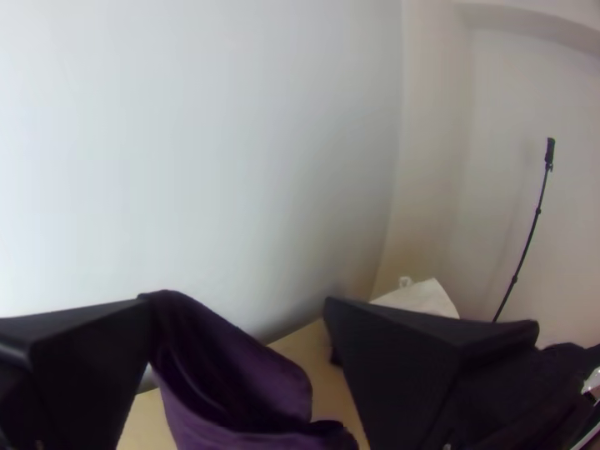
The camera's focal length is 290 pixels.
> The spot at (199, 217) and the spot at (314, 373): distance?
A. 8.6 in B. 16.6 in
B
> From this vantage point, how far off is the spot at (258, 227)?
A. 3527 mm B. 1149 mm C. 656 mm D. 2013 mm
C
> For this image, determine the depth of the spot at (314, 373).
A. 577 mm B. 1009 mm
A
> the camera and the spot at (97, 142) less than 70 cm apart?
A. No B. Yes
B
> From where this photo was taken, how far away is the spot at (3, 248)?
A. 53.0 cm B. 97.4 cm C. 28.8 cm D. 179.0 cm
C
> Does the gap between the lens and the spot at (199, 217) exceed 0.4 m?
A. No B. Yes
B
